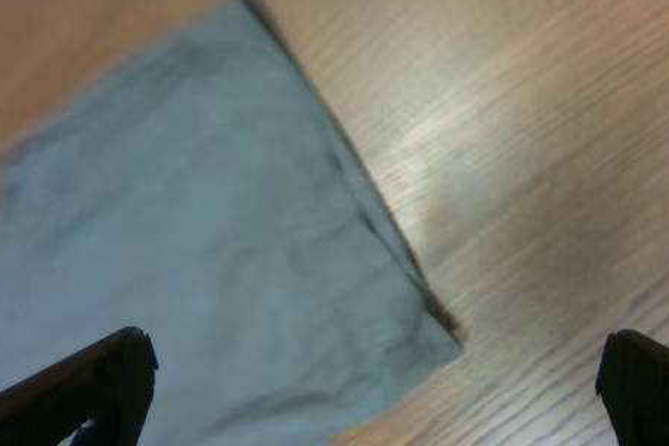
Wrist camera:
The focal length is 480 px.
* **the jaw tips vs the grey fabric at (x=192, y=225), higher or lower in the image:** lower
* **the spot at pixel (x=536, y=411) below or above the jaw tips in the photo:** below
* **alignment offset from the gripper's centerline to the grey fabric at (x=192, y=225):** 13.6 centimeters to the left, then 10.5 centimeters down
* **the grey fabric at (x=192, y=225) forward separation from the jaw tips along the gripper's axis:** 23.0 centimeters
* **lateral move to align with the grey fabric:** 13.6 centimeters to the left
